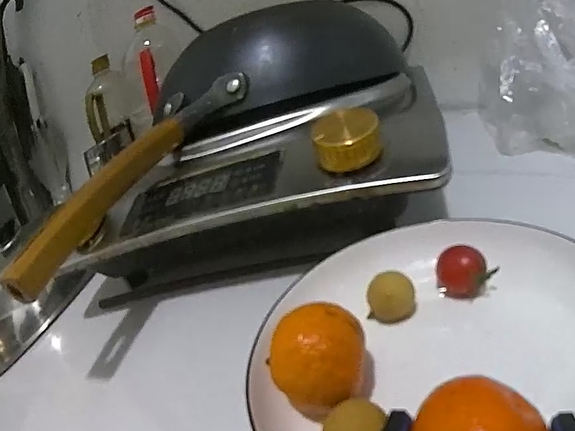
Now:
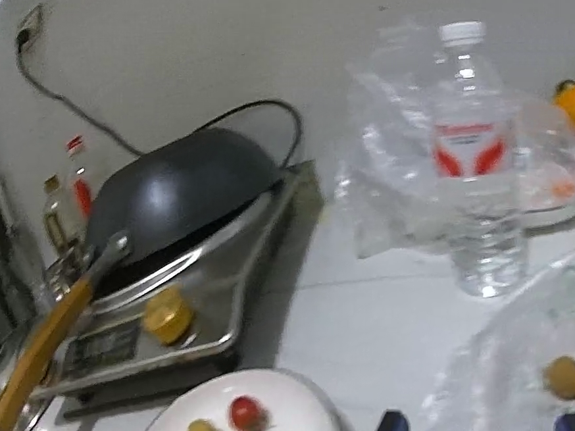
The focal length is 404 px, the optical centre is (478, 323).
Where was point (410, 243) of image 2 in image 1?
[557, 150]
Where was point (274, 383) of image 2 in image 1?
[498, 236]
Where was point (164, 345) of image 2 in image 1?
[333, 175]
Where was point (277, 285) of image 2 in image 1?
hidden
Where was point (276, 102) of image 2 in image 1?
[393, 2]
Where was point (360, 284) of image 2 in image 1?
[519, 176]
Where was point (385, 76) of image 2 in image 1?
out of view
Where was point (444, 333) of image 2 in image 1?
out of view
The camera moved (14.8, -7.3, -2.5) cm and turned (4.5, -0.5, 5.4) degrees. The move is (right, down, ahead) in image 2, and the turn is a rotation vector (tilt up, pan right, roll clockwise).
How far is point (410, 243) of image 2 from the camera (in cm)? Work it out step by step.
Same point in image 1: (557, 150)
Lens distortion: too large to triangulate
Depth ≈ 44.2 cm
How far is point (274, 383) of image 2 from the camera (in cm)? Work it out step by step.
Same point in image 1: (498, 236)
Lens distortion: too large to triangulate
Depth ≈ 24.8 cm
